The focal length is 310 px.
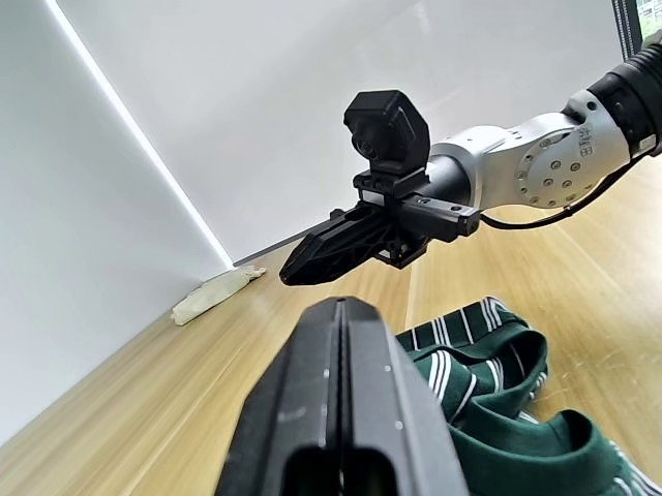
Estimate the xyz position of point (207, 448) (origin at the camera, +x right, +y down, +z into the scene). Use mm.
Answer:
(-118, 165, 289)

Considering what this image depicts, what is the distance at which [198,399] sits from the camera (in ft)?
1.230

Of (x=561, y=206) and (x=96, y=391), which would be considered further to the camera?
(x=96, y=391)

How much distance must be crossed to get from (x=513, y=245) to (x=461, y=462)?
27.3cm

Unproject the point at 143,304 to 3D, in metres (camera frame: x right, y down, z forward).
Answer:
(-0.486, 0.086, 0.792)

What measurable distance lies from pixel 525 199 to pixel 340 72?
64.5cm

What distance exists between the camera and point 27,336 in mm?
582

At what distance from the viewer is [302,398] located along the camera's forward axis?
63mm

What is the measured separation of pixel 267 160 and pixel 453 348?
0.770m

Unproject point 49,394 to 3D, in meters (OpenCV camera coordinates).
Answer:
(-0.556, 0.241, 0.601)

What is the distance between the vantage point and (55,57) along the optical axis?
754 mm

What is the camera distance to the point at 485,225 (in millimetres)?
423

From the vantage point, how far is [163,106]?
2.763 ft

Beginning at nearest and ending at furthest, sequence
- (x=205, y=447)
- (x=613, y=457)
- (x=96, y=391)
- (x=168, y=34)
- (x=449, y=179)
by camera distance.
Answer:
(x=613, y=457), (x=449, y=179), (x=205, y=447), (x=96, y=391), (x=168, y=34)

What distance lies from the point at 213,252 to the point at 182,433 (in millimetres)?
751

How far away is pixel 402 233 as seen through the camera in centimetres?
21.9

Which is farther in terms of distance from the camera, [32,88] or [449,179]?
[32,88]

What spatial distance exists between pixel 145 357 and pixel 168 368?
14.2 centimetres

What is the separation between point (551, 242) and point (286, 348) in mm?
348

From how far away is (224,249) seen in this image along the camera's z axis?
1014 mm

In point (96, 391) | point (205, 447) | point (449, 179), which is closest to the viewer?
point (449, 179)

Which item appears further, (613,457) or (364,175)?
(364,175)

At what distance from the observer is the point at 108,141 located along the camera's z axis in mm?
811
